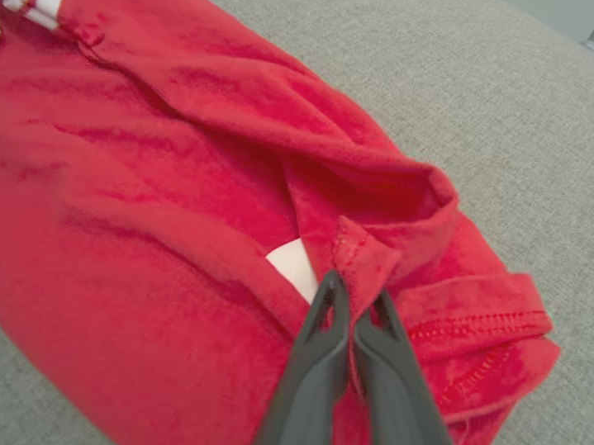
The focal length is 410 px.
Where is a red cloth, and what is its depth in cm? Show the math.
Location: (114, 163)
Opposite edges: (34, 363), (297, 62)
Apparent size = sqrt((297 - 34)**2 + (363 - 62)**2) = 400 px
Physical size ~ 15.6 cm
Distance from the camera = focal length * physical size / apparent size = 410 * 15.6 / 400 = 16.0 cm
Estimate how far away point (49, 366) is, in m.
0.133
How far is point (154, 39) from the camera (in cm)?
19.4
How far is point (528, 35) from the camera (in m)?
0.297
